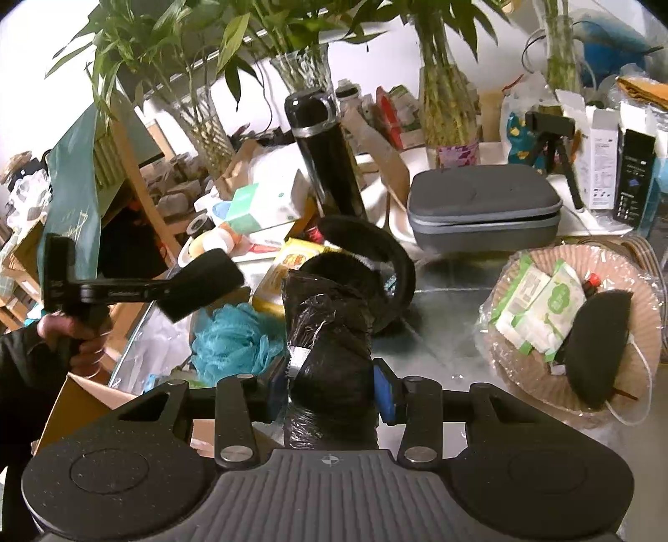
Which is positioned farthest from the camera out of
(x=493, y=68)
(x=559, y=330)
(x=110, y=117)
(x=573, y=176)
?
(x=493, y=68)

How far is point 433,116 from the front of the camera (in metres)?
0.45

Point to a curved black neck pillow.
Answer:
(375, 267)

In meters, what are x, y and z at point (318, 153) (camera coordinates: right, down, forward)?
(-0.015, -0.178, 0.383)

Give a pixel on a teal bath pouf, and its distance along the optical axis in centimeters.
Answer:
(234, 338), 30.2 centimeters

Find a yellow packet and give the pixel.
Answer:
(288, 267)

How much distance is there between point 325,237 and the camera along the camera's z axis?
1.306 feet

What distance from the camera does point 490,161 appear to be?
0.50 m

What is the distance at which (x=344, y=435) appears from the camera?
4.18 inches

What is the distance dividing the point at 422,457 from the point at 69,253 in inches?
15.42

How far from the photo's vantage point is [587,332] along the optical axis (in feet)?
0.75

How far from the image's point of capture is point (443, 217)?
346 mm

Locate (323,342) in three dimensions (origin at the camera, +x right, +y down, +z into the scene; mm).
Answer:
(-3, 21, 123)

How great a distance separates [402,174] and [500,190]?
16.2cm

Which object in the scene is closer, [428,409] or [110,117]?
[428,409]

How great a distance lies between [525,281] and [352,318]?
272 mm

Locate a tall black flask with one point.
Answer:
[330,167]

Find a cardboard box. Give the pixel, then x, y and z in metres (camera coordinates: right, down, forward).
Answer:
(83, 409), at (-0.275, 0.134, 0.248)

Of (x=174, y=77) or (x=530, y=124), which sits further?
(x=174, y=77)

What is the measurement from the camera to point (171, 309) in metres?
0.32

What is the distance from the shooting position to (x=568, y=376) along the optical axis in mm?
234

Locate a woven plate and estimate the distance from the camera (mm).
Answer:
(563, 250), 313 mm

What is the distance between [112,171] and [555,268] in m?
0.98
